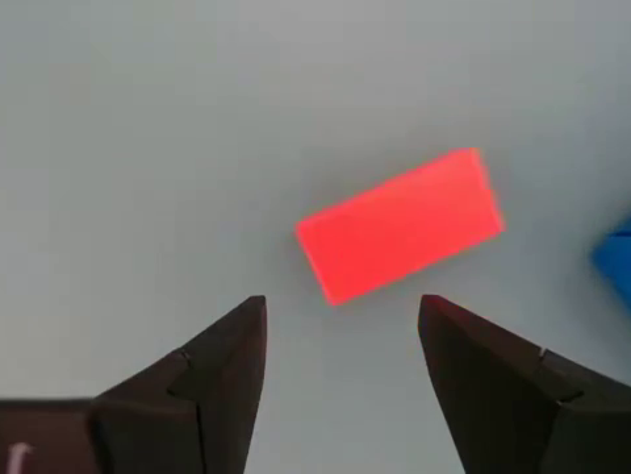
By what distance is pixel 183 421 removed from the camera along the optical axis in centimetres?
5.2

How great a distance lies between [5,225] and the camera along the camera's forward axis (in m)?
0.142

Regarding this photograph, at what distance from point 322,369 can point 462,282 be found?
0.193 ft

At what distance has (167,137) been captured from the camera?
0.140m

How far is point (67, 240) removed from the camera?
144 millimetres

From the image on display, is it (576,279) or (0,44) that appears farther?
(576,279)

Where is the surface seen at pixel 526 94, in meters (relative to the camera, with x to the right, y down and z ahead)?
(0.070, -0.048, 0.144)

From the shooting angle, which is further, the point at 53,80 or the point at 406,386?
the point at 406,386

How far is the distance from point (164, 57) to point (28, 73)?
0.045m

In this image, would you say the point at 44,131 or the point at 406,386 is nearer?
the point at 44,131

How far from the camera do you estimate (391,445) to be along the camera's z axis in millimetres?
161

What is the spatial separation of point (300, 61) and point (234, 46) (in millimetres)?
22

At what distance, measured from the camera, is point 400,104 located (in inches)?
5.60

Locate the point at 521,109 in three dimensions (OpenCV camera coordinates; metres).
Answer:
(0.069, -0.043, 0.144)

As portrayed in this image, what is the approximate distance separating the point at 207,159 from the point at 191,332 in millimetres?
61

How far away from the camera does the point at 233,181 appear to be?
14.4 centimetres

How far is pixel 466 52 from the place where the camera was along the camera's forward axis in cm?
14.1

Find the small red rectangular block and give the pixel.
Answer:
(401, 225)
